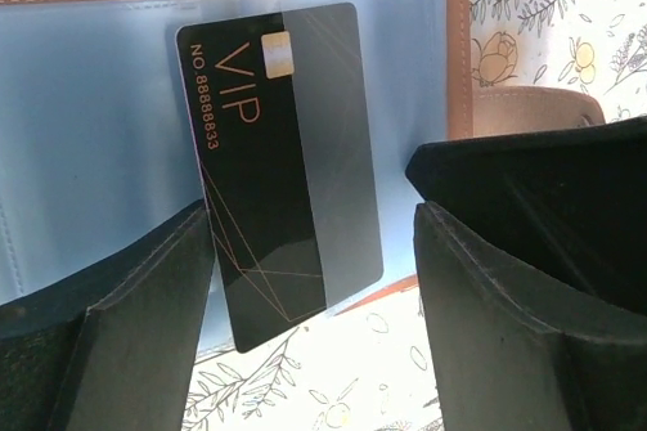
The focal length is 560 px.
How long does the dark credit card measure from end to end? 3.4 inches
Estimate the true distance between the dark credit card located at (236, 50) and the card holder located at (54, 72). 1.6 inches
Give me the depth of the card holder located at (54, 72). 4.9 inches
